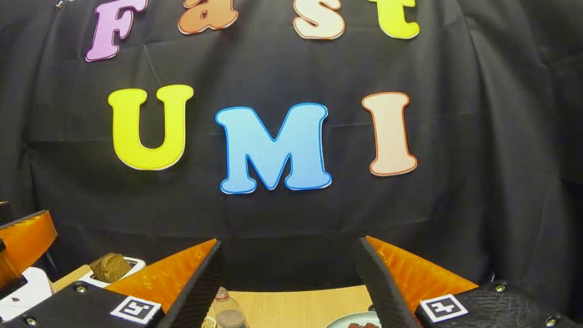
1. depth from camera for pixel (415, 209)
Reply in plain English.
Relative to the camera, pixel (415, 209) sits at a depth of 81.7 cm.
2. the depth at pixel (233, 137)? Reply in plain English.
The z-distance from the camera to pixel (233, 137) is 81.8 cm.
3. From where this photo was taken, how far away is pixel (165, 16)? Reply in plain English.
From where the picture was taken, pixel (165, 16) is about 80.6 cm away.
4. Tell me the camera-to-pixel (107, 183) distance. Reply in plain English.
Pixel (107, 183) sits 78.3 cm from the camera.
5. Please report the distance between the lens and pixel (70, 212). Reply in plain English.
Pixel (70, 212) is at a depth of 72.6 cm.
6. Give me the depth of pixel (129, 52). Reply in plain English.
The camera is separated from pixel (129, 52) by 79.2 cm.
